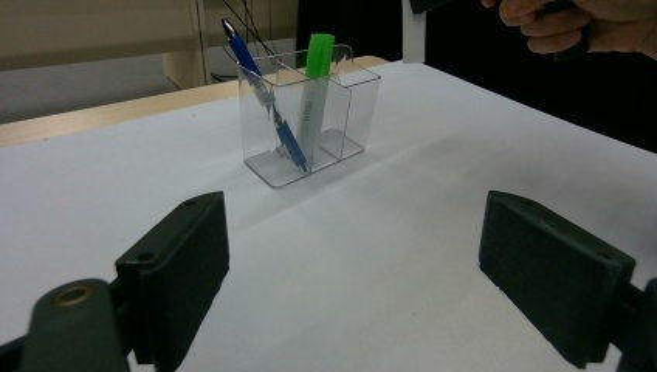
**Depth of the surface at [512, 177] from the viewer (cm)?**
The surface at [512, 177] sits about 37.2 cm away.

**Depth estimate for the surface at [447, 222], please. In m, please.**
Maybe 0.304 m.

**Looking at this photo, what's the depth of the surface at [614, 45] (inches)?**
Roughly 10.5 in from the viewpoint.

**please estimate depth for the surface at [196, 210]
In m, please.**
Somewhere near 0.086 m.

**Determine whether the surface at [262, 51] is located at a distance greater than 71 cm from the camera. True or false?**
True

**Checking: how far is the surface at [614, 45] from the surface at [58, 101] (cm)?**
Looks like 225.4 cm.

